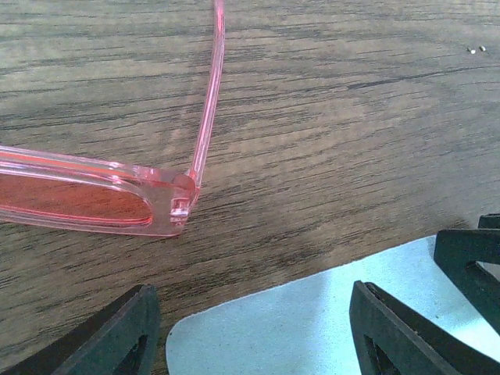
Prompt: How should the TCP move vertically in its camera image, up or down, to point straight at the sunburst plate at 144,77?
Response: sunburst plate not visible

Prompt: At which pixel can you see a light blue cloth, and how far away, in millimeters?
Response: 312,320, 111 millimetres

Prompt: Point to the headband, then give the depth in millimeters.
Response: not in the image

